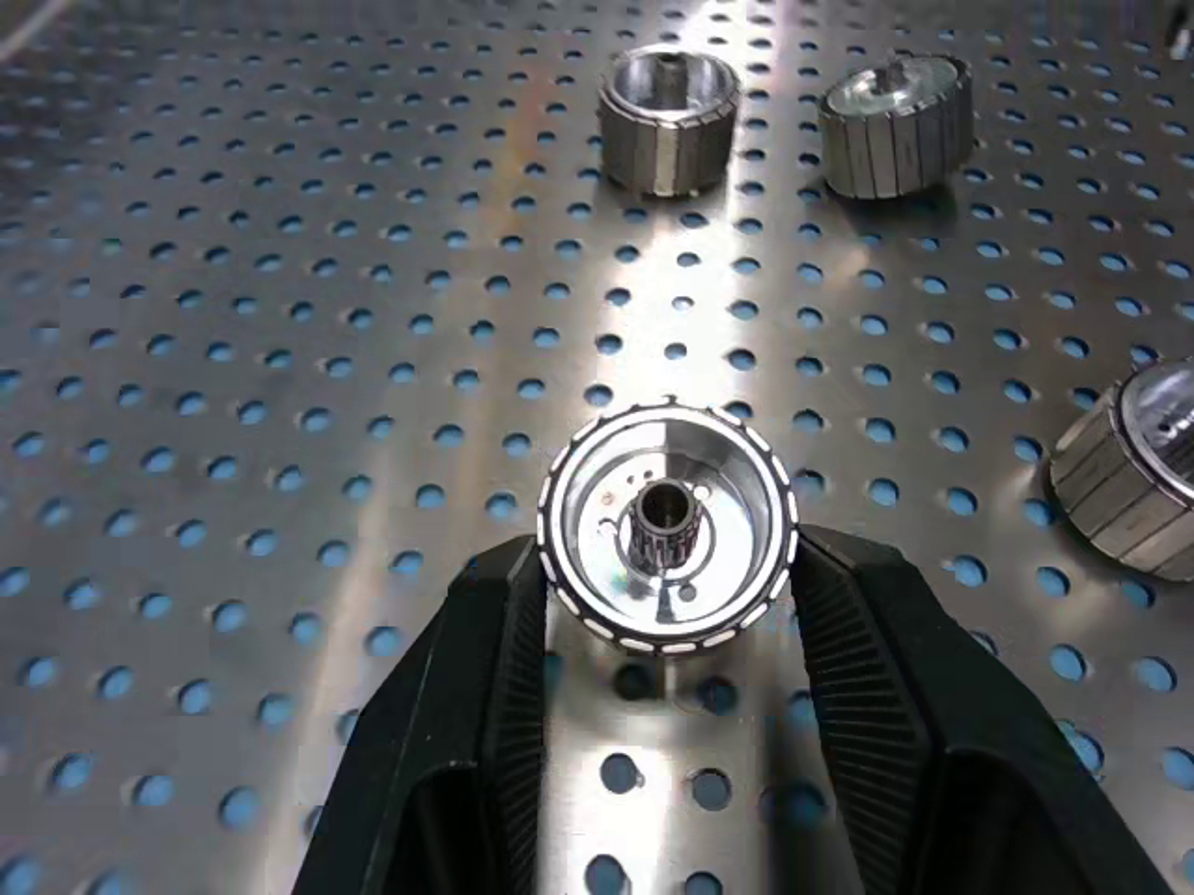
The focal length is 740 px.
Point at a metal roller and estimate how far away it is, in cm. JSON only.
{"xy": [898, 120], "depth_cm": 17.7}
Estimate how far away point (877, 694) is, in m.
0.073
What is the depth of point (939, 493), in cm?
14.5
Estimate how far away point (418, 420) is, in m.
0.159
